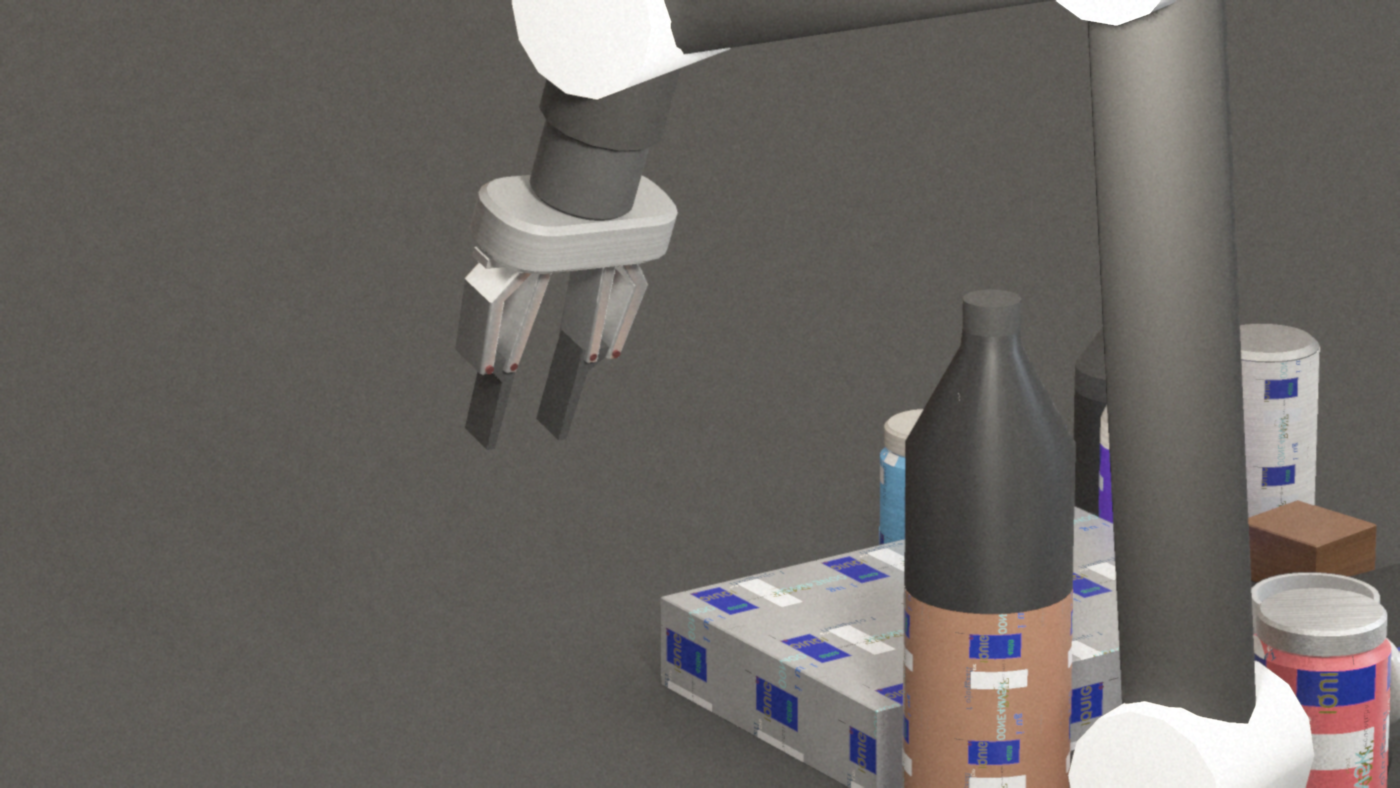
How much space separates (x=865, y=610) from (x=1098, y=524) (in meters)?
0.200

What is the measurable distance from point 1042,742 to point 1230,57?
5.550 feet

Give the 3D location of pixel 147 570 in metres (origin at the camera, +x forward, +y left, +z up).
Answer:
(3.367, 0.334, -0.107)

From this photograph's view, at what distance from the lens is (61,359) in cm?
376.0

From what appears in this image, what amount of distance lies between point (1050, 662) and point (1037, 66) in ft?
5.412

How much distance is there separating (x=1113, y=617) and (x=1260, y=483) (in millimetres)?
289

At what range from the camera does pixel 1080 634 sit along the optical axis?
3.106 metres

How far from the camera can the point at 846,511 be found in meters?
3.463

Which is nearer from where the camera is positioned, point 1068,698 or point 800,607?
point 1068,698

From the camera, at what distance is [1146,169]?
8.465ft

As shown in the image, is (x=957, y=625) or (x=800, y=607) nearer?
(x=957, y=625)

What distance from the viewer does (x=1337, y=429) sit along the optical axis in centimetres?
360.9

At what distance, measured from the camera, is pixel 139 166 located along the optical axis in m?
4.206

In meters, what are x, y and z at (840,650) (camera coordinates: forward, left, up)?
(3.084, -0.078, -0.142)

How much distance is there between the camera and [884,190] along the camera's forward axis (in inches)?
162.84

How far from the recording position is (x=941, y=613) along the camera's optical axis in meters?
2.860

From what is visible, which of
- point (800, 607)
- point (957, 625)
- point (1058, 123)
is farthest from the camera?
point (1058, 123)
